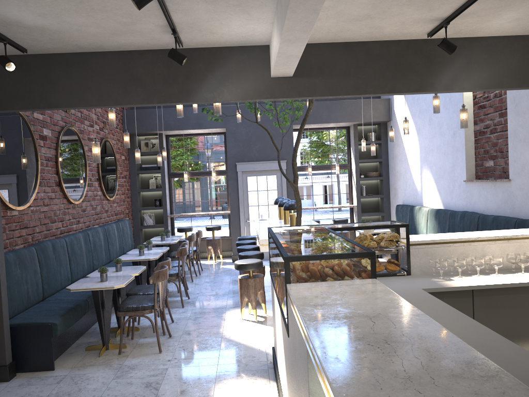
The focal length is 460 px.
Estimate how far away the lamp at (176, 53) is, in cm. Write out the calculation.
Endpoints: (174, 35), (182, 65)
Actual size ≈ 25.4 cm
Apparent size = sqrt((182 - 174)^2 + (65 - 35)^2) = 31 px
Distance from the camera = focal length * actual size / apparent size = 460 * 25.4 / 31 = 376.9 cm
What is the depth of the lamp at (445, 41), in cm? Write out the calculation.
Endpoints: (444, 27), (455, 51)
Actual size ≈ 22.1 cm
Apparent size = sqrt((455 - 444)^2 + (51 - 27)^2) = 26 px
Distance from the camera = focal length * actual size / apparent size = 460 * 22.1 / 26 = 391.0 cm
